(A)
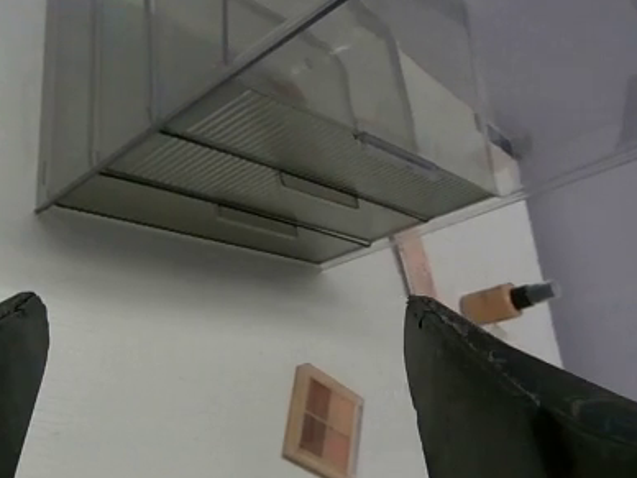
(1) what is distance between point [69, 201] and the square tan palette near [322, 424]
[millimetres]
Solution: 240 mm.
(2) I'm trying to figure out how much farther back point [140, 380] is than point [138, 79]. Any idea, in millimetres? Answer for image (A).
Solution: 62 mm.
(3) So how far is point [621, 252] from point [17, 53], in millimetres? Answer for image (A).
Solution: 795 mm.
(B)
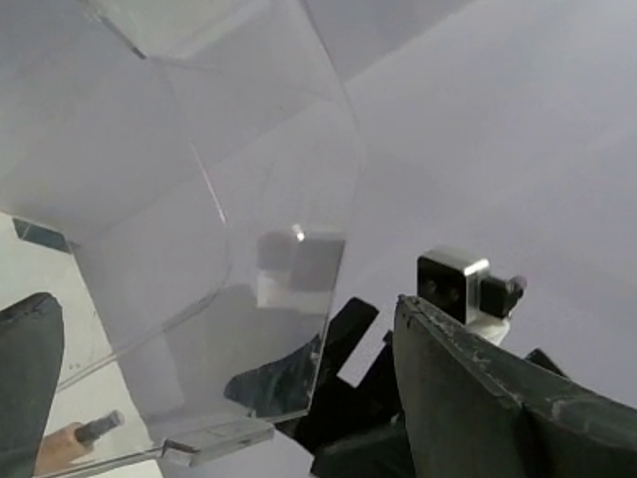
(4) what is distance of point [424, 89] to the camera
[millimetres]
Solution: 848 mm.
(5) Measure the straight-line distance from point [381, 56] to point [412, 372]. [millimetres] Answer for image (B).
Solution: 778 mm.
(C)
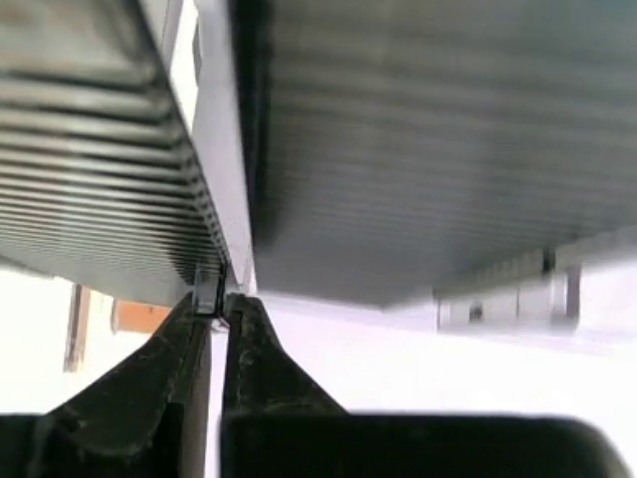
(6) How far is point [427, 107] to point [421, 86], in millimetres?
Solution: 5 mm.
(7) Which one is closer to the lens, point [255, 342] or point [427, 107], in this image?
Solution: Point [427, 107].
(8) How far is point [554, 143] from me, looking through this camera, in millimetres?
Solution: 78 mm.
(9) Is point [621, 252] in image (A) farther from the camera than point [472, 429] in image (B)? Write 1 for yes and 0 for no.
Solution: 1
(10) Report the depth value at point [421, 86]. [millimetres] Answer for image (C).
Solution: 68 mm.
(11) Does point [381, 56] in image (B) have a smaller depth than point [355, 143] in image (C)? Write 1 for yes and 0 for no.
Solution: 0
